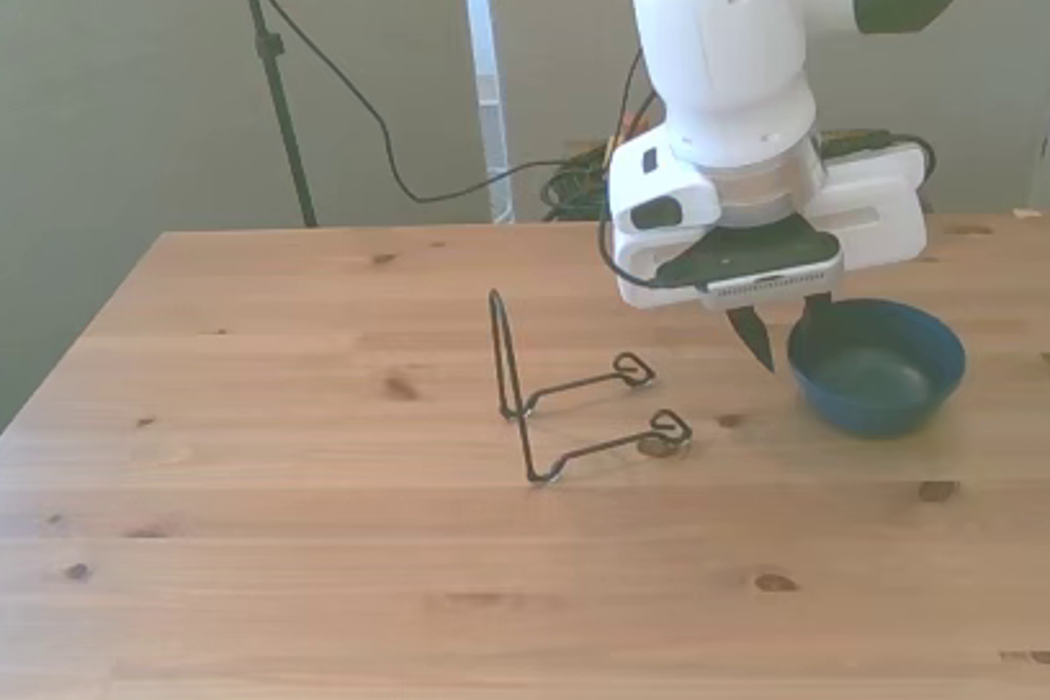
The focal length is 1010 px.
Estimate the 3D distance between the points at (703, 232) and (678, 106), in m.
0.110
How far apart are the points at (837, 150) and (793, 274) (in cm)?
9.2
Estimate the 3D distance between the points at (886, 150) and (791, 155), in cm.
7.3
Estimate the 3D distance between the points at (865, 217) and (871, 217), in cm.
0.3
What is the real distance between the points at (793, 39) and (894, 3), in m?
0.071
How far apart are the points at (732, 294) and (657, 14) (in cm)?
22.9
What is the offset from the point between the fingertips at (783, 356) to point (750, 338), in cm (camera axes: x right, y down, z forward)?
-2.9, -1.4, -3.0
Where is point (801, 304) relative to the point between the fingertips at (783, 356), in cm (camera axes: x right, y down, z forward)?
0.3, -3.8, -5.5
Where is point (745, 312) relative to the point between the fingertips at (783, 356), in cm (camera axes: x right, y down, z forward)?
-3.5, -3.3, -4.9
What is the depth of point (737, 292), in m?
0.676
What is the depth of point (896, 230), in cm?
62.6
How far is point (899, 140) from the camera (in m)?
0.597
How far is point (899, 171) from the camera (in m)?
0.604
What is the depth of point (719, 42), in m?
0.505
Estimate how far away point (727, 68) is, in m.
0.515
